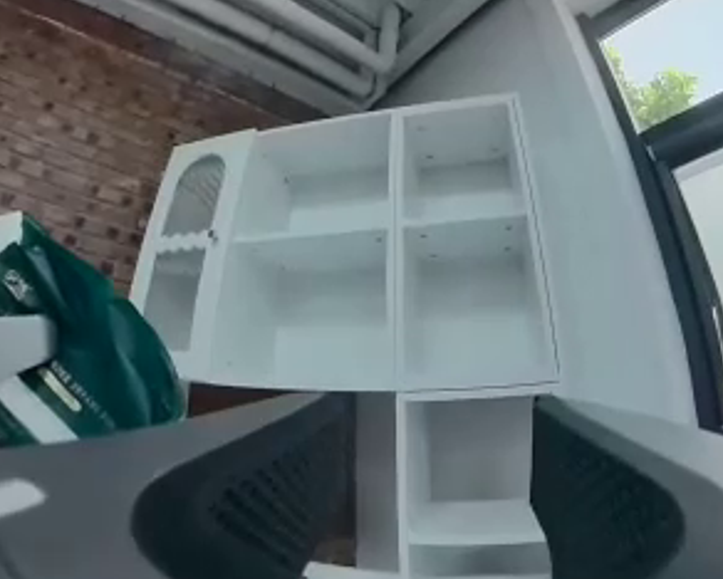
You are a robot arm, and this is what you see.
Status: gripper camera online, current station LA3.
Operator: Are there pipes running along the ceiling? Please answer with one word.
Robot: Yes
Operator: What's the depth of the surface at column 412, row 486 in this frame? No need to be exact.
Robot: 66 centimetres
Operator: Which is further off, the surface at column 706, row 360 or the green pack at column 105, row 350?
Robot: the surface at column 706, row 360
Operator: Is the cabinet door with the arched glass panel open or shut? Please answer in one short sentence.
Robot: The cabinet door with the arched glass panel is shut.
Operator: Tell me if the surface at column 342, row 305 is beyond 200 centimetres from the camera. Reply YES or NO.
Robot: NO
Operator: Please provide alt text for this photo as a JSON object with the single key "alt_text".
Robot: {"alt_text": "A white shelving unit with empty compartments in a room, seen between the dark ridged fingers of a gripper, with a green bag at the left."}
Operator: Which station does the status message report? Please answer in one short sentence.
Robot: The status message reports station LA3.
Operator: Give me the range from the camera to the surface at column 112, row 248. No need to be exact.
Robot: 115 centimetres
